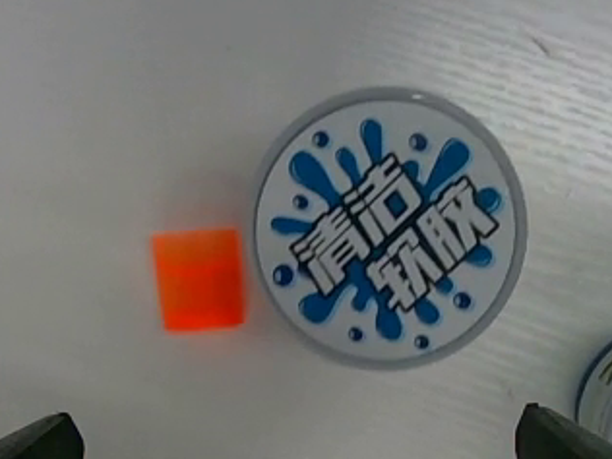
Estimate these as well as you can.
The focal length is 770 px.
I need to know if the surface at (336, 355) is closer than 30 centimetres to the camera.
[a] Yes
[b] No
a
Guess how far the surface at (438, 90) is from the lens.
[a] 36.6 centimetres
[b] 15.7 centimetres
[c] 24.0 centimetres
c
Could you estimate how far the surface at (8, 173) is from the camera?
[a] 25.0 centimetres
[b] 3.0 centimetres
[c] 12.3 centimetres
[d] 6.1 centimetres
a
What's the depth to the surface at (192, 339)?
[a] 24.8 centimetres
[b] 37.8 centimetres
a
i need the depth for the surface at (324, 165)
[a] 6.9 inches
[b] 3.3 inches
a
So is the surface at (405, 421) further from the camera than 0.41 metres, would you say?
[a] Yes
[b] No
b
